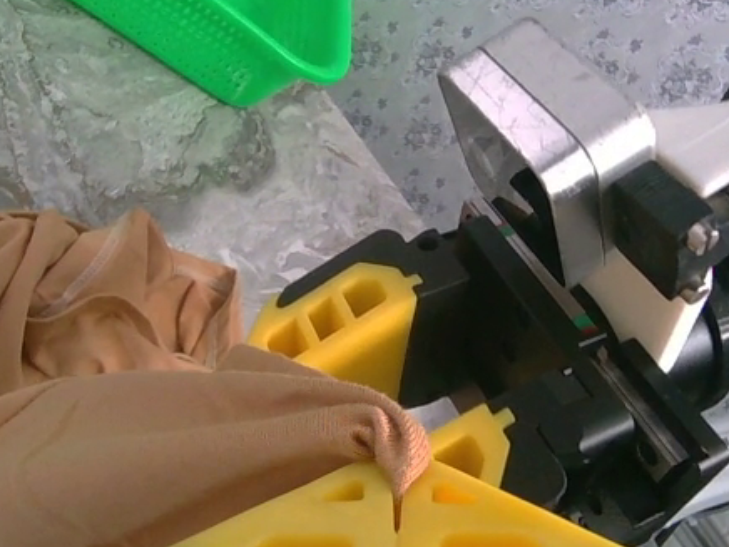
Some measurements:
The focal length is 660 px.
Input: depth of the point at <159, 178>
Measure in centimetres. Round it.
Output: around 48 centimetres
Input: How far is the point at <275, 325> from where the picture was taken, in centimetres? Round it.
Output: around 18 centimetres
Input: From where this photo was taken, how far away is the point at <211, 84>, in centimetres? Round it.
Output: around 55 centimetres
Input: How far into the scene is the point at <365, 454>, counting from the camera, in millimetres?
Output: around 89 millimetres
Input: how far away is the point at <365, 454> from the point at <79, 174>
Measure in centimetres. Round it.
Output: around 40 centimetres
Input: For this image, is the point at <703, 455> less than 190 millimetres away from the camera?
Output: yep
